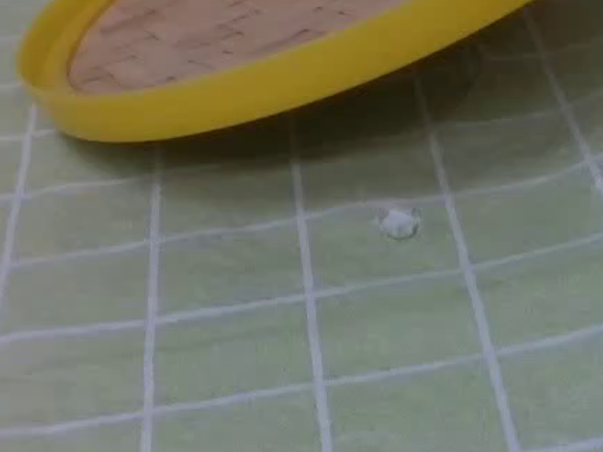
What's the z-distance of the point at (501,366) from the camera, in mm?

That's 341 mm.

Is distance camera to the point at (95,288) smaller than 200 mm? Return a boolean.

False

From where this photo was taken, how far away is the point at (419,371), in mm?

It's roughly 345 mm from the lens.

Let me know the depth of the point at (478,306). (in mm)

363 mm or so.

